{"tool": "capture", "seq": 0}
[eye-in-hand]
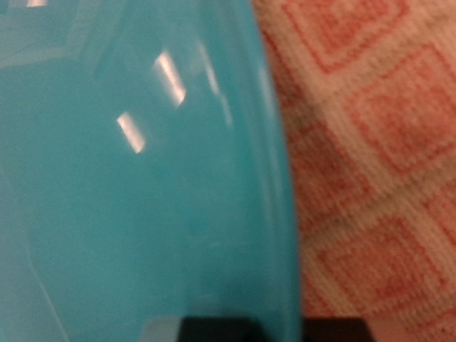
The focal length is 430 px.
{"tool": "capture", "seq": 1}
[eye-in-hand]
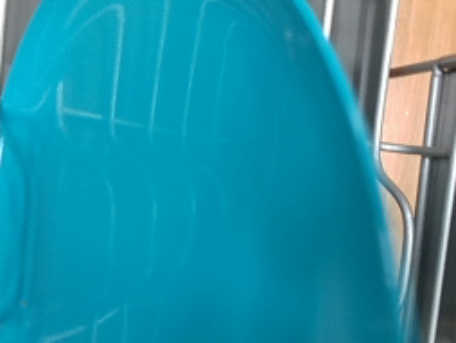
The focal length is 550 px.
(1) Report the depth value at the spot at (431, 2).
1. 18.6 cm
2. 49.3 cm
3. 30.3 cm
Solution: 3. 30.3 cm
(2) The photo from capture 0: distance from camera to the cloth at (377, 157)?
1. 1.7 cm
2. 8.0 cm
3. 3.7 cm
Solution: 2. 8.0 cm
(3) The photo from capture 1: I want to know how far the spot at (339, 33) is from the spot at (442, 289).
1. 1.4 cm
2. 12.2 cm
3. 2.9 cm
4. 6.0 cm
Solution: 2. 12.2 cm
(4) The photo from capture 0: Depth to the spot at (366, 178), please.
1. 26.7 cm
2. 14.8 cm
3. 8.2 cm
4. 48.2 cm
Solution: 3. 8.2 cm
